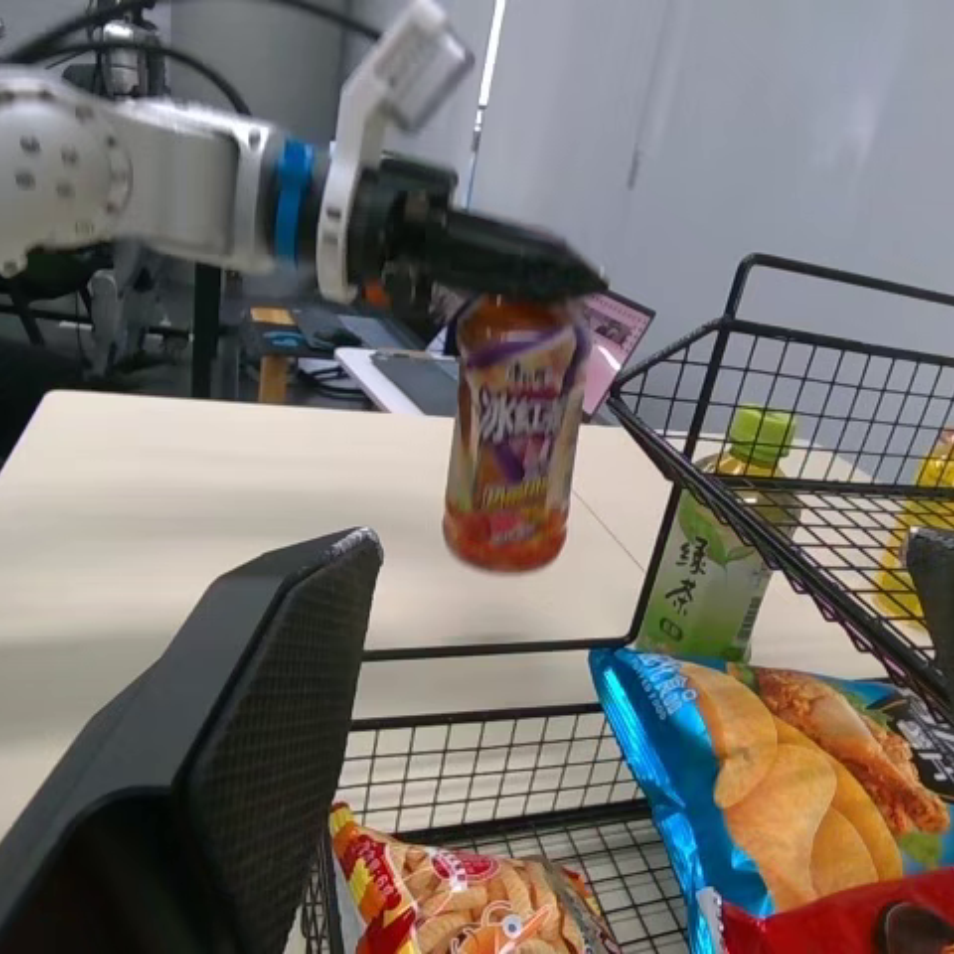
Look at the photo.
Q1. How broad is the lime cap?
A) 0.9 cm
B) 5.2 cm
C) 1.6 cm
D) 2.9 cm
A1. D)

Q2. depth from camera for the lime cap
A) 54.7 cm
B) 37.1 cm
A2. B)

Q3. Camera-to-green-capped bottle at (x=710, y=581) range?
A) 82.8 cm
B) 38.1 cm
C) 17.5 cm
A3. B)

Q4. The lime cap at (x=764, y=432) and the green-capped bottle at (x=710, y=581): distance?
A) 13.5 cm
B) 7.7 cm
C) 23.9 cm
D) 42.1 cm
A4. B)

